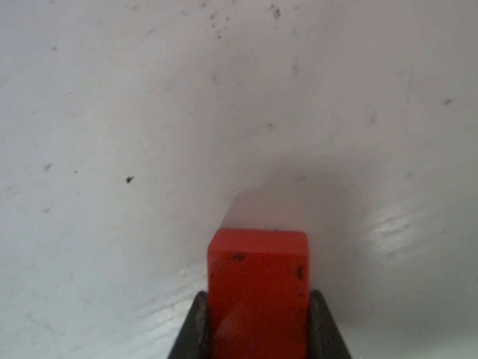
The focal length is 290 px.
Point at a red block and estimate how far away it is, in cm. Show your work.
Pixel: (257, 261)
Edge pixels: (211, 315), (306, 315)
Apparent span = 306 − 211 = 95 px
True span ≈ 2.8 cm
Distance from the camera = focal length × true span / apparent span = 290 × 2.8 / 95 = 8.5 cm
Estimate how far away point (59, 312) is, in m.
0.108
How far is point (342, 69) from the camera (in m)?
0.087
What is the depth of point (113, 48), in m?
0.093
